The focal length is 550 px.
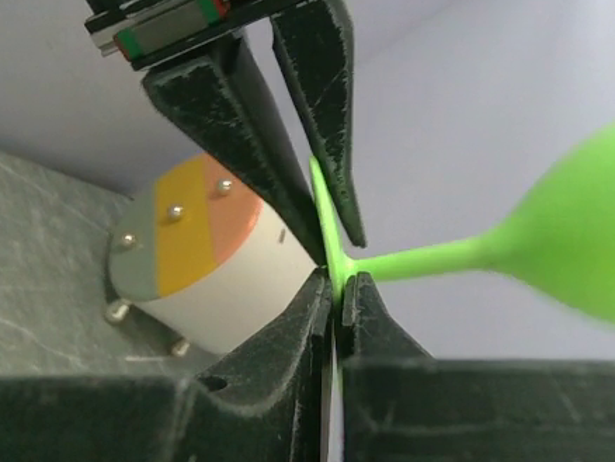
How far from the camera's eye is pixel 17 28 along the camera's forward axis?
603 mm

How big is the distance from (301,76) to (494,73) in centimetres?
77.0

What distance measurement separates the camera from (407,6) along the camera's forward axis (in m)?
0.83

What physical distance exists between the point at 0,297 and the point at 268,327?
58.4 centimetres

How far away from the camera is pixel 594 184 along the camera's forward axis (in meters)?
0.16

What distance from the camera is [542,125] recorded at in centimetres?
80.0

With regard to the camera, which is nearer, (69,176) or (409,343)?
(409,343)

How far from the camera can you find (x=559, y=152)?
2.579 ft

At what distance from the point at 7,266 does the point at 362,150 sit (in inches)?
20.55

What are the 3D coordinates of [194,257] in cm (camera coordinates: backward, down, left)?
(-68.5, 3.2, 13.5)

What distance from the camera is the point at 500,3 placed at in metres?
0.85

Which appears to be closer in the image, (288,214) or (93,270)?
(288,214)

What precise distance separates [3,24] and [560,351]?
78.5cm

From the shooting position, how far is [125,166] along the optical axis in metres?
0.91

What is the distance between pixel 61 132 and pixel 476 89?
0.61 meters

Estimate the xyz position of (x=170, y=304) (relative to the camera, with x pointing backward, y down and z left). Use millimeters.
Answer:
(-690, 88, 163)

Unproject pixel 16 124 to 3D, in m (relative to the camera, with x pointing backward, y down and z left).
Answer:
(-0.729, -0.135, 0.365)

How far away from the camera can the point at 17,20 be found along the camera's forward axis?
0.59m

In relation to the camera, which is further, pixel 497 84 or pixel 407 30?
pixel 407 30

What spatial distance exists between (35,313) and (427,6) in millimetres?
696

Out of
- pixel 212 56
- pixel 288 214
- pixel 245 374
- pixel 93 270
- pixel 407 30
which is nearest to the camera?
pixel 245 374

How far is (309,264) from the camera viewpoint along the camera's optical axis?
2.554 feet

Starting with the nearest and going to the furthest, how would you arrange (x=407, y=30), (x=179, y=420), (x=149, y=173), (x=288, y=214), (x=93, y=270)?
(x=179, y=420)
(x=288, y=214)
(x=93, y=270)
(x=407, y=30)
(x=149, y=173)
